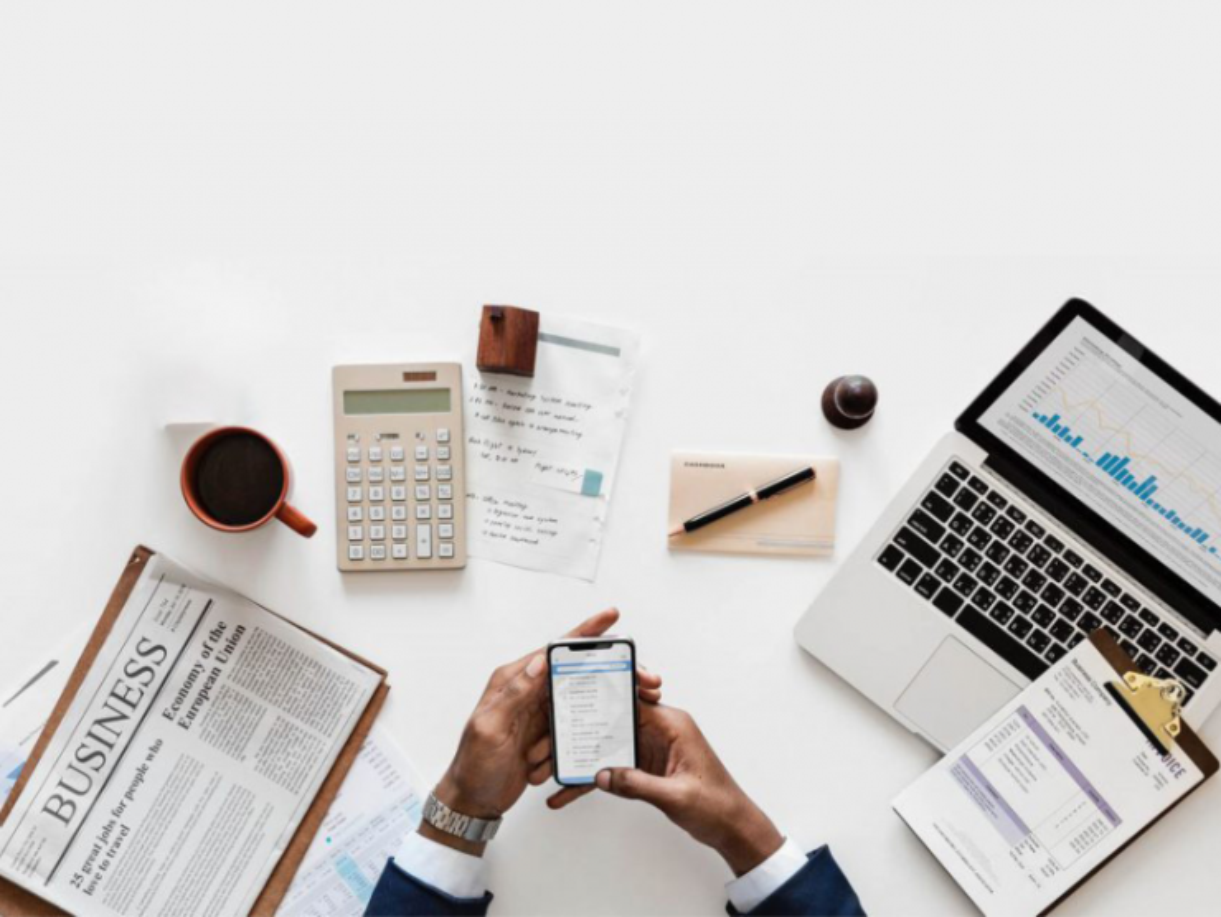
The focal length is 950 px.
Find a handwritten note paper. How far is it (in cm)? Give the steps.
Position in the image: (548, 449)
Opposite edges: (518, 564), (584, 324)
Apparent size = √((584 − 518)² + (564 − 324)²) = 249 px
True size ≈ 21.5 cm
Distance = focal length × true size / apparent size = 950 × 21.5 / 249 = 82.0 cm
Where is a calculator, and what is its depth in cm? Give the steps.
Position in the image: (400, 467)
Opposite edges: (396, 365), (401, 569)
Apparent size = √((401 − 396)² + (569 − 365)²) = 204 px
True size ≈ 17.3 cm
Distance = focal length × true size / apparent size = 950 × 17.3 / 204 = 80.6 cm
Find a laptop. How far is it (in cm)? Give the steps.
Position in the image: (1040, 538)
Opposite edges: (865, 693), (1208, 396)
Apparent size = √((1208 − 865)² + (693 − 396)²) = 454 px
True size ≈ 36.7 cm
Distance = focal length × true size / apparent size = 950 × 36.7 / 454 = 76.8 cm
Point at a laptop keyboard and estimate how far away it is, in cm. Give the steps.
Position in the image: (1027, 583)
Opposite edges: (905, 523), (1205, 678)
Apparent size = √((1205 − 905)² + (678 − 523)²) = 338 px
True size ≈ 27.5 cm
Distance = focal length × true size / apparent size = 950 × 27.5 / 338 = 77.3 cm
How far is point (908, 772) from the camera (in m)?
0.804
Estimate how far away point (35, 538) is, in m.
0.811
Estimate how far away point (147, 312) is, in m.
0.820
